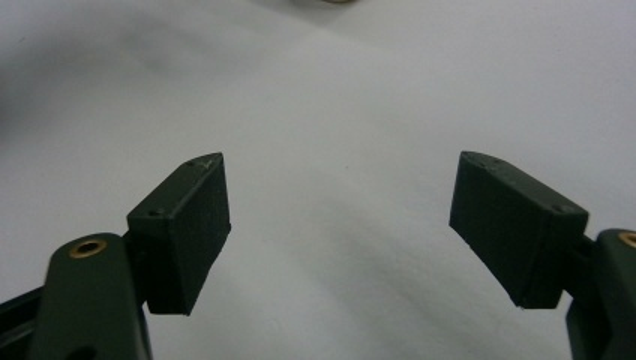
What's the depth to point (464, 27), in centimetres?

23.6

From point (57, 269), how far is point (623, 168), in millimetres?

220

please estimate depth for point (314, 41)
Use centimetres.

25.6

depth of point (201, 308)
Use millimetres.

153

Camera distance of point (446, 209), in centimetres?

16.0

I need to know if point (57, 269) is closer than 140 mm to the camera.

Yep

